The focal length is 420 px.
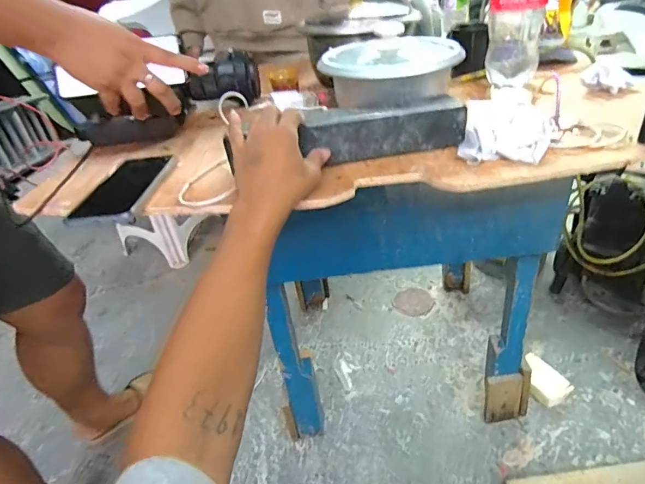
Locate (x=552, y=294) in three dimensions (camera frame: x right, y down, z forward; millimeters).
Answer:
(741, 170, 1289)

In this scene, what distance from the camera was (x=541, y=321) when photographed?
1194 millimetres

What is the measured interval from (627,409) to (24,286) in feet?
4.315

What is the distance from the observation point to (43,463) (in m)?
1.186

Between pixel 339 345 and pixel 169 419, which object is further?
pixel 339 345

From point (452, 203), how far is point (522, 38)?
0.314m

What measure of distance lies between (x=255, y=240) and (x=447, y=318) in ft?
3.375

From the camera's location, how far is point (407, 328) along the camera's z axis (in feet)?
4.214

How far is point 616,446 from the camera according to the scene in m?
0.889

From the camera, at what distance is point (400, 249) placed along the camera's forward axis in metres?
0.723

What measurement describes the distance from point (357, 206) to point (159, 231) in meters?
1.222

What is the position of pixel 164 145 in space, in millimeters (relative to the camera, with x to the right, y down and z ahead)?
(-244, -151, 691)

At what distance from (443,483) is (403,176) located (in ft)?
2.442

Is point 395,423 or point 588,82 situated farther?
point 395,423

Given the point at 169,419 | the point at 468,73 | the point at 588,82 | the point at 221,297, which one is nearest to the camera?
the point at 169,419

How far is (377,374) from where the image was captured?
1174 millimetres

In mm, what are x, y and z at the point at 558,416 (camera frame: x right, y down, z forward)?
(574, 424, 974)

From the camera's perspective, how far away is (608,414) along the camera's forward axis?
3.128 ft

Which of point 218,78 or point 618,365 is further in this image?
point 618,365

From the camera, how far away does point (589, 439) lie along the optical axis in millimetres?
916

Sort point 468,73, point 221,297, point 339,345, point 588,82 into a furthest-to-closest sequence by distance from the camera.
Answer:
point 339,345 → point 468,73 → point 588,82 → point 221,297

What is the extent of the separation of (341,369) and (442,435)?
32.2cm

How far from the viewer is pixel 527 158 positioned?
1.630 feet
